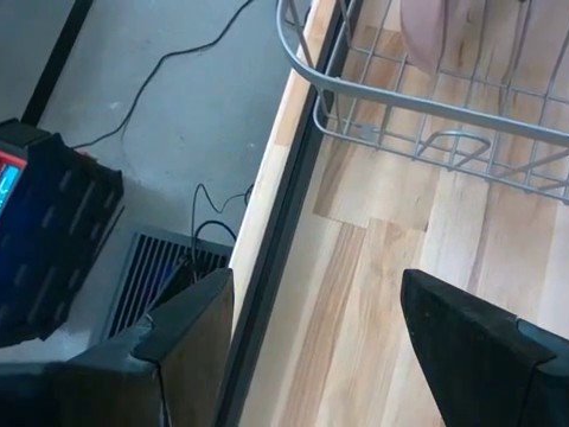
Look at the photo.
Input: lateral offset of the rack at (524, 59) from the end effector's fingertips. In inches, please. Reply in plain English.
Output: The lateral shift required before the jaws line up with the rack is 7.2 inches right.
Input: How far should the fingers shift up or down, in the wrist frame, to be in line with the rack? In inches, please. Reply in plain English.
Output: In the eye-in-hand camera, the up/down gap between the gripper's aim and the rack is 2.8 inches up.
Input: How much more forward travel do the fingers need to be level with the rack? In inches, please. Reply in plain English.
Output: Projected onto the approach axis, the distance from the fingertips to the rack comes to 9.4 inches.
